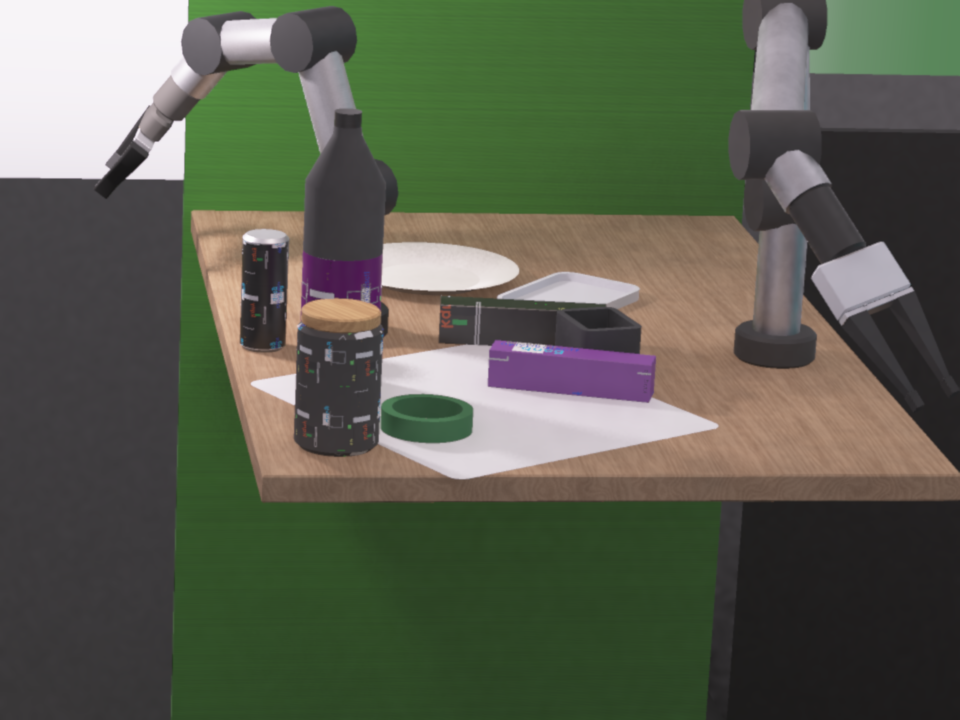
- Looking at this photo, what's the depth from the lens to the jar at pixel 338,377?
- 3.46 metres
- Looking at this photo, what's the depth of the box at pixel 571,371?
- 3.73 metres
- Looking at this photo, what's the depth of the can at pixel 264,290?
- 3.81 metres
